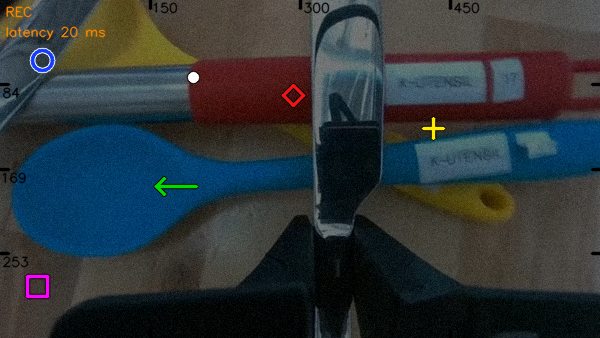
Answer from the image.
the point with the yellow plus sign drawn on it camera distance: 12.2cm
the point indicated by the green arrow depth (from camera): 11.0cm
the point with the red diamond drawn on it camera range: 10.3cm
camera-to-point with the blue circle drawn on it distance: 11.1cm
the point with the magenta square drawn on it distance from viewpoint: 12.2cm
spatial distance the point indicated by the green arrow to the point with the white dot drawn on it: 3.6cm
